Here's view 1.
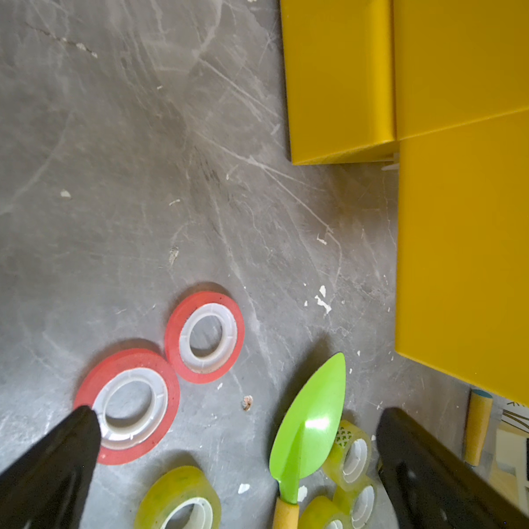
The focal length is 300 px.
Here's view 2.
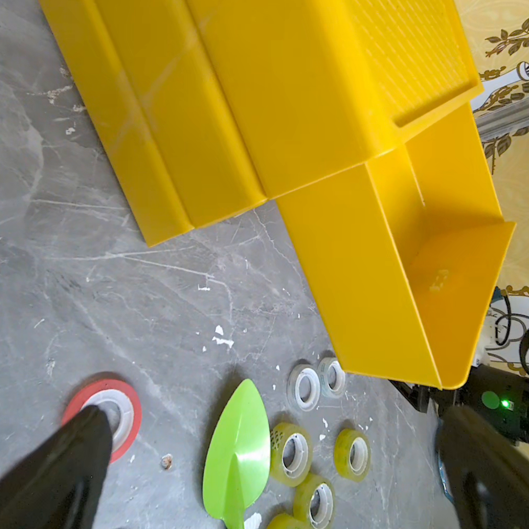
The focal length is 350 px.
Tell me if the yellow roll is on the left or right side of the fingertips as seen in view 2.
right
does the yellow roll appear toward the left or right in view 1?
left
